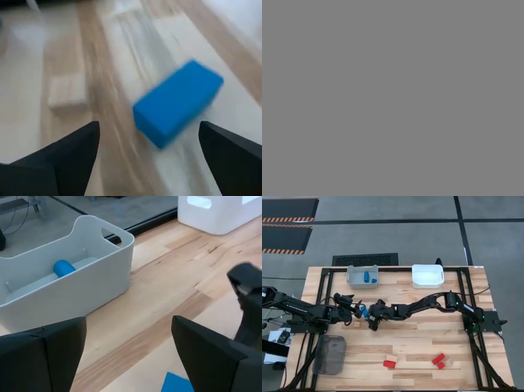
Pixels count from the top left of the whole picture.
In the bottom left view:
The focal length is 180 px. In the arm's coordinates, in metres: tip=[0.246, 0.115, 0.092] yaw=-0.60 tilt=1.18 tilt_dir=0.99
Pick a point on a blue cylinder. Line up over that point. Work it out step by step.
Blue cylinder: pixel (64, 267)
Going straight down, the gripper lands at: (127, 391)
Gap right in the image: about -0.097 m
Gap up in the image: about 0.192 m
Image right, in the arm's axes = (cos(yaw), sin(yaw)) = (cos(-0.60), sin(-0.60)) = (0.825, -0.565)
Image up, in the arm's axes = (-sin(yaw), cos(yaw)) = (0.565, 0.825)
Move = gap right * image right + gap up * image up = -0.097 * (0.825, -0.565) + 0.192 * (0.565, 0.825) = (0.028, 0.213) m
Target = tip + move = (0.246, 0.115) + (0.028, 0.213) = (0.274, 0.328) m
Length of the move = sqrt(0.028^2 + 0.213^2) = 0.215 m
Lined up before moving (within 0.02 m)? 0.215 >= 0.02, so no
